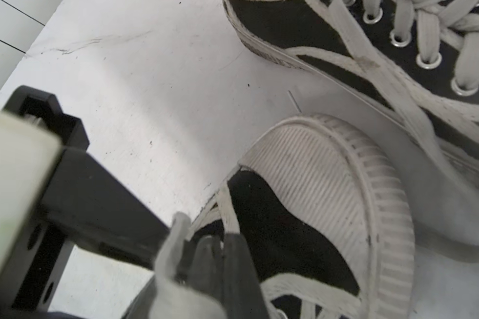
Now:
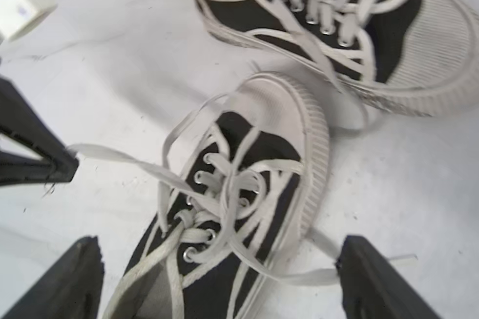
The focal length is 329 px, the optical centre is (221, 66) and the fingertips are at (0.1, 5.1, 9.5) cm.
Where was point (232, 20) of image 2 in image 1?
[266, 28]
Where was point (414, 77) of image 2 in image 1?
out of view
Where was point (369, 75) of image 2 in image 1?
out of view
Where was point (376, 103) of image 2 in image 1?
out of view
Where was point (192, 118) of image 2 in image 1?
[207, 160]
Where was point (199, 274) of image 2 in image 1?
out of view
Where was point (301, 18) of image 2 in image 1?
[379, 35]
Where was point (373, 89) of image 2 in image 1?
out of view
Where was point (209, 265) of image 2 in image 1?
out of view
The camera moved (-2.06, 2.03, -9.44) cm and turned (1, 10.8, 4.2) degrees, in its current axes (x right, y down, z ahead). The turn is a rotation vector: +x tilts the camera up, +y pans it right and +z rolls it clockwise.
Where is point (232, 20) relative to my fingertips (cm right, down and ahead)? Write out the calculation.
Same point in image 1: (266, 28)
Lens distortion: small
Without the rotation = (266, 28) rotated by (-1, -10.8, -4.2) degrees = (201, 33)
Disparity in x = 201 - 232 = -31 px
Pixels from centre = 201 - 221 = -20 px
Depth = (focal length · move right - pixels from centre · move ahead) / disparity = (329 · (-2.06) - (-20) · (-9.44)) / (-31) = (-677.74 - 188.8) / (-31) = -866.54 / (-31) = 28.0 cm
Right of the camera ≈ 0.9 cm
Down from the camera ≈ -3.7 cm
Offset = (right, down, depth) - fingertips = (0.9, -3.7, 28.0) - (0.1, 5.1, 9.5) = (0.8, -8.8, 18.5) cm
Would closing now pinch that exact spot? no
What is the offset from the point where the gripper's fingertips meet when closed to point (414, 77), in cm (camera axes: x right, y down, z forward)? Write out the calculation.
Same point in image 1: out of view, so can't triangulate
Depth ≈ 21.1 cm
Right of the camera = (x - centre x) · depth / focal length = (414 - 221) · 21.1 / 329 = 12.4 cm
Down from the camera = (y - centre y) · depth / focal length = (77 - 66) · 21.1 / 329 = 0.7 cm
Offset = (right, down, depth) - fingertips = (12.4, 0.7, 21.1) - (0.1, 5.1, 9.5) = (12.3, -4.4, 11.6) cm
Would closing now pinch that exact spot? no
